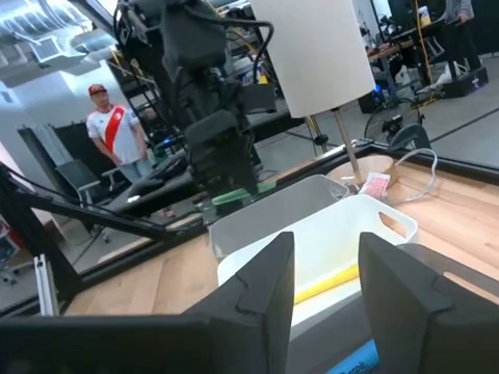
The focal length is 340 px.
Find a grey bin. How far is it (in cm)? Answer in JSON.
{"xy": [294, 203], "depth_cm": 53.4}
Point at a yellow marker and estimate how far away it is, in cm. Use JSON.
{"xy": [347, 274], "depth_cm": 34.4}
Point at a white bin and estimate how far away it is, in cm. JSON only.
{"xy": [326, 233], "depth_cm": 38.6}
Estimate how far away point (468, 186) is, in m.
0.499
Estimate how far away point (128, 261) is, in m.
0.732
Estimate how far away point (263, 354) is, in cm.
5.7
